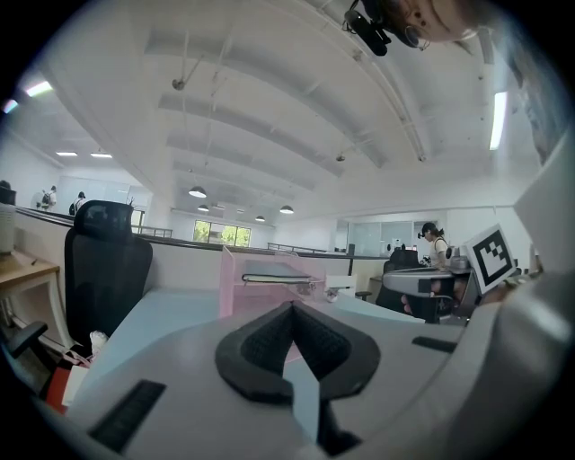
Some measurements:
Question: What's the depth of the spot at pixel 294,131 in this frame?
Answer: 109.6 in from the camera.

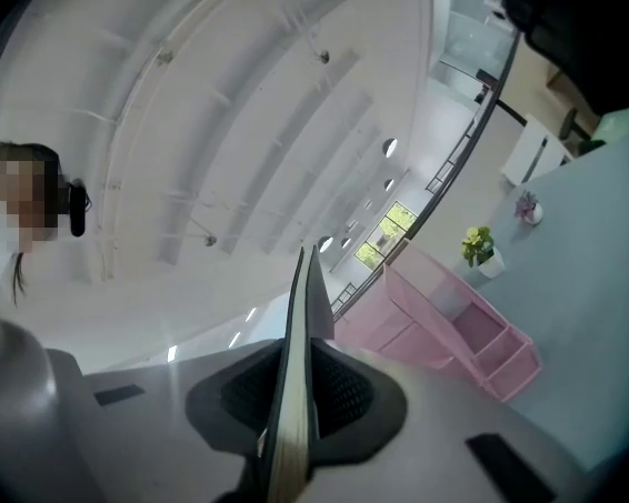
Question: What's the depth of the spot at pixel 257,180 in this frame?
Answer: 124.5 in from the camera.

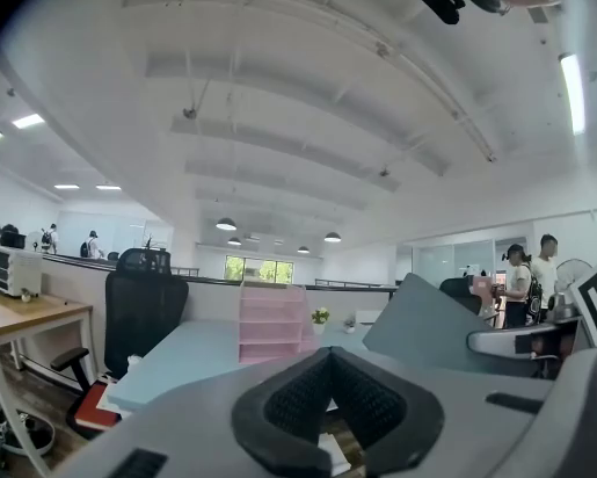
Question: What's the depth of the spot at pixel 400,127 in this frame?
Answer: 93.8 in from the camera.

